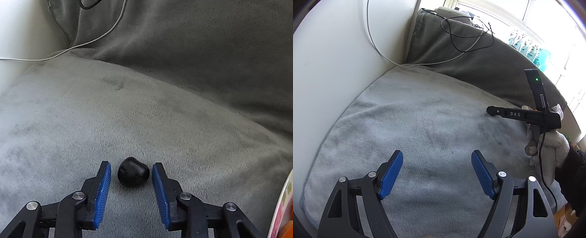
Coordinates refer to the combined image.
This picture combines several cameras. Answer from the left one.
Is the spot at pixel (42, 125) less than 40 centimeters away from where the picture was taken? (Y/N) Y
How much distance lies between the dark fruit near (133, 175) and the spot at pixel (246, 35), point to point? (in cm) 17.5 centimeters
whats closer to the camera the grey cushion near (103, 124) or the dark fruit near (133, 175) The dark fruit
Judge whether the spot at pixel (31, 172) lies more than 30 centimeters away from the camera. (Y/N) N
need distance the grey cushion near (103, 124) to the spot at pixel (37, 112)
(in cm) 10.2 centimeters
From where the camera is, is the spot at pixel (246, 35) the more distant one compared to the spot at pixel (58, 3)? (Y/N) N
